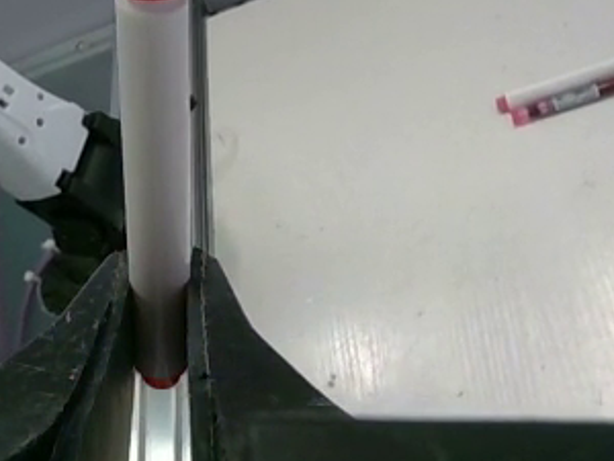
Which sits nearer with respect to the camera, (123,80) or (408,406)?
(123,80)

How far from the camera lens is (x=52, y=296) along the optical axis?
66.2cm

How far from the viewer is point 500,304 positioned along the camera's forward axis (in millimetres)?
542

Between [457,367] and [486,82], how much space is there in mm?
223

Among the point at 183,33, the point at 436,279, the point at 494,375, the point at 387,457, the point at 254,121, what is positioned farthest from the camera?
the point at 254,121

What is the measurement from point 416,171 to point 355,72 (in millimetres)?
117

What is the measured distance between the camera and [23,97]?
1.606 feet

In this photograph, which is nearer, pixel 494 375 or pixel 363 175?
pixel 494 375

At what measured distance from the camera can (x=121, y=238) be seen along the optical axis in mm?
558

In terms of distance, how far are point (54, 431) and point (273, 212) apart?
0.573 m

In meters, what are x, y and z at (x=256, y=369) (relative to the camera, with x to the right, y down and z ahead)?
(-0.006, 0.015, 0.091)

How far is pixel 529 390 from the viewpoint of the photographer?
51.1 centimetres

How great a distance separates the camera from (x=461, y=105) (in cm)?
62.6

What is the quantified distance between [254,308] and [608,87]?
0.968ft

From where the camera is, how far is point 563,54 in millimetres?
615

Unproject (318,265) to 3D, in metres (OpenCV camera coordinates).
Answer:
(0.007, 0.025, 0.603)

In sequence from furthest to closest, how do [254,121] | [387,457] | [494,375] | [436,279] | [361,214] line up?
[254,121] > [361,214] > [436,279] > [494,375] > [387,457]

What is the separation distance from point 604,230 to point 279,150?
0.254 metres

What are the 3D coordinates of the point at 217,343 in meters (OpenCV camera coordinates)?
(-0.011, 0.014, 0.099)

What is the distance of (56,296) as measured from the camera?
66.0cm

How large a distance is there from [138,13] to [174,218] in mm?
32

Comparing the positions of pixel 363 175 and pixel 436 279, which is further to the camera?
pixel 363 175

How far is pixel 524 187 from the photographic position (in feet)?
1.886
